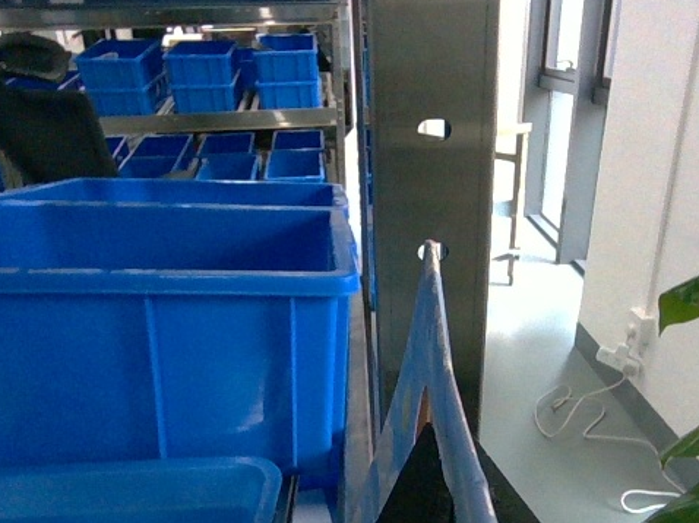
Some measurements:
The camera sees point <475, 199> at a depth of 226 mm.
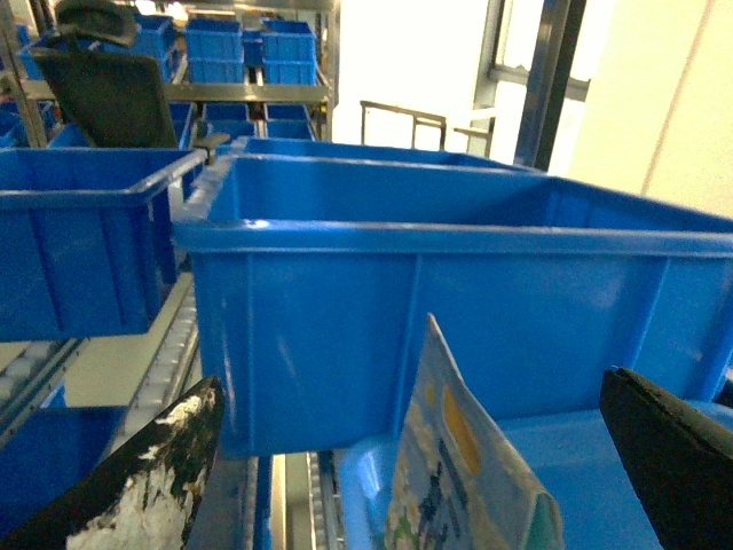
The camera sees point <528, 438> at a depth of 354 mm.
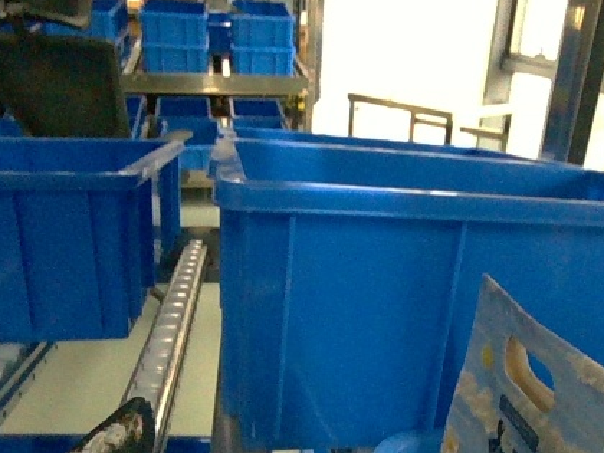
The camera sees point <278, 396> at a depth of 345 mm.
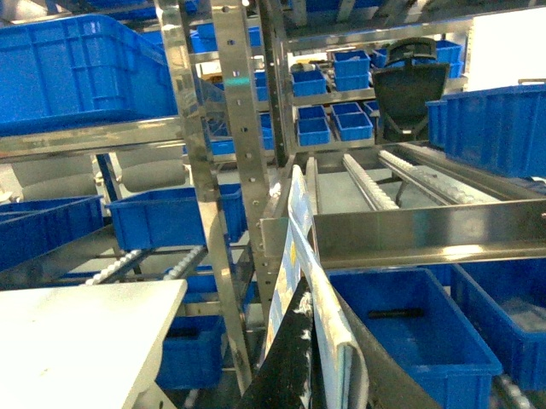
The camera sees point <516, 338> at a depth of 839 mm.
